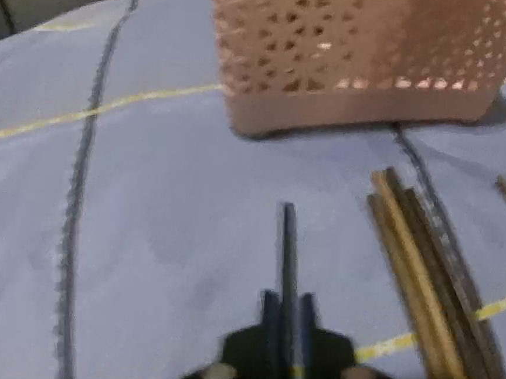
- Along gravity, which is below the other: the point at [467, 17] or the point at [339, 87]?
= point at [339, 87]
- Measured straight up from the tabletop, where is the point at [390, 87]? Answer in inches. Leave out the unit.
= 1.1
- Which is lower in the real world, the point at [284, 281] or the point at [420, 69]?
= point at [284, 281]
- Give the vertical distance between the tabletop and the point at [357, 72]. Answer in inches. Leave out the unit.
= 1.4
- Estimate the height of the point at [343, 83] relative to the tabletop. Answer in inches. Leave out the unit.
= 1.1
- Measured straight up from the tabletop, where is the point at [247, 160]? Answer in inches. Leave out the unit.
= 0.0
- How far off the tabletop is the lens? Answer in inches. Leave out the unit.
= 4.9
